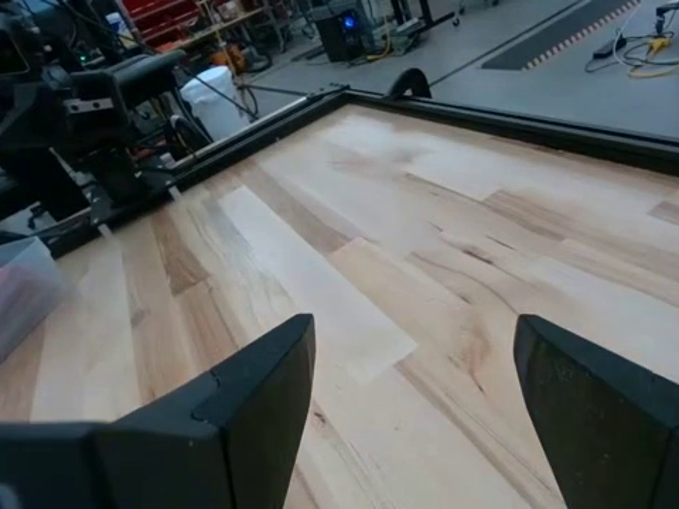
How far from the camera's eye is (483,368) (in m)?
0.242

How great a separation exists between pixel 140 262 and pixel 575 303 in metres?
0.413

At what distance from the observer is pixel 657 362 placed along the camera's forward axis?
0.209 m

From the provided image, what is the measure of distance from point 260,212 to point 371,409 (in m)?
0.285

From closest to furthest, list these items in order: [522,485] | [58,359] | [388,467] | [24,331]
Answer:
[522,485]
[388,467]
[58,359]
[24,331]

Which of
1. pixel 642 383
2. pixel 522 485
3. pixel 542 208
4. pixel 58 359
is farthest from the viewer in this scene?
pixel 58 359

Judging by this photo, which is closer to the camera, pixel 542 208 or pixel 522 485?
pixel 522 485

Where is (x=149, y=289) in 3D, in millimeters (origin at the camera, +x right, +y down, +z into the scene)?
(-176, 32, 437)

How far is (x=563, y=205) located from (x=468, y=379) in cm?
16.5

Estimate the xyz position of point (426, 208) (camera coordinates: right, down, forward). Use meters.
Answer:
(0.074, -0.039, 0.382)

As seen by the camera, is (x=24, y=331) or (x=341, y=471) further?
(x=24, y=331)

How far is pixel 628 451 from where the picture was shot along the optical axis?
6.1 cm

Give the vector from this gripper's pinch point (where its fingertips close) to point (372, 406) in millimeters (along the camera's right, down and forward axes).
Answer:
(0, 64, 140)

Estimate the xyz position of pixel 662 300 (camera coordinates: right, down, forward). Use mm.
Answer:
(177, 25, 235)

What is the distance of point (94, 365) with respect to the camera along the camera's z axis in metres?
0.370

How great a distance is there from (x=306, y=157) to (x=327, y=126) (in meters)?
0.086

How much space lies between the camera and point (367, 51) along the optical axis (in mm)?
4294

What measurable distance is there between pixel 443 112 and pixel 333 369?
1.195 ft

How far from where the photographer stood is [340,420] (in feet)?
0.814

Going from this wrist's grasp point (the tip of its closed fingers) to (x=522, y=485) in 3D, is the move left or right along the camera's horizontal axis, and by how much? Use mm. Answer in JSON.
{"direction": "right", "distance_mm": 60}

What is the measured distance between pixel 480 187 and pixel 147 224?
1.288 feet

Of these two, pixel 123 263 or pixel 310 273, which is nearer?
pixel 310 273

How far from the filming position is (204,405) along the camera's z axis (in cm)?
6.4

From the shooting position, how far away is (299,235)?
0.420 metres

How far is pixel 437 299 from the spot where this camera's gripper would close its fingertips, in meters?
0.193

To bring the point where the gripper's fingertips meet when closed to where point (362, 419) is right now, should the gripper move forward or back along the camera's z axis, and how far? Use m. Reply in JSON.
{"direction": "forward", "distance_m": 0.136}

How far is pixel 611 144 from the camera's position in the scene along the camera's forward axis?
0.354 meters
